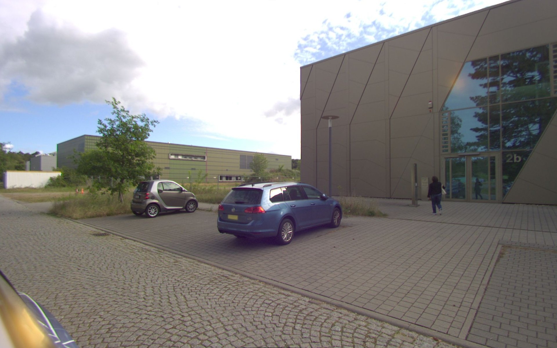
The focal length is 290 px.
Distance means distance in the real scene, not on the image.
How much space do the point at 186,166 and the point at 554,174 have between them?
2825 inches

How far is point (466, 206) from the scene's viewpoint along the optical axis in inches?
535

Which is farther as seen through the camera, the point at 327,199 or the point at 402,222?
the point at 402,222

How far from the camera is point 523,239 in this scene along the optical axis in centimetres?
699

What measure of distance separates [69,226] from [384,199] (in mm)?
15955

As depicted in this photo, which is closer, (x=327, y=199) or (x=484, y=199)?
(x=327, y=199)

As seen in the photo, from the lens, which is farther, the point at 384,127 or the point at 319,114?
the point at 319,114

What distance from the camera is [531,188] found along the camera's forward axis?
1367cm

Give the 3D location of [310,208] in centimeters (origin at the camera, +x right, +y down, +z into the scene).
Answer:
(97, 94, 778)

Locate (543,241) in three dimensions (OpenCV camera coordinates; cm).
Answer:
(623, 155, 670)

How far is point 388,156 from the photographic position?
1815cm

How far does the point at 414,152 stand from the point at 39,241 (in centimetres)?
1755

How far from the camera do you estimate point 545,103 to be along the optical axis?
27403 mm

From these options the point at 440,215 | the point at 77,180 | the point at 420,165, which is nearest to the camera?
the point at 440,215

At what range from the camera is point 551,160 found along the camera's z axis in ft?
43.5

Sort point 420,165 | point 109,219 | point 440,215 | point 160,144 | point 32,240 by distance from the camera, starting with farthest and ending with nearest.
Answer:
point 160,144, point 420,165, point 109,219, point 440,215, point 32,240

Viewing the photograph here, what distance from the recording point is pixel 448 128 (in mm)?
16041

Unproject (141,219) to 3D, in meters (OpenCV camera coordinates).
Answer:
(-5.52, 1.87, 12.04)

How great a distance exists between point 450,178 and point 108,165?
1777 cm

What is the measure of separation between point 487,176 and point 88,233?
1783 centimetres

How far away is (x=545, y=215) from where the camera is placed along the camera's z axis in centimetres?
1042

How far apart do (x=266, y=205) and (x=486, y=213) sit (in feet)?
32.1

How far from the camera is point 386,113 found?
1827 centimetres
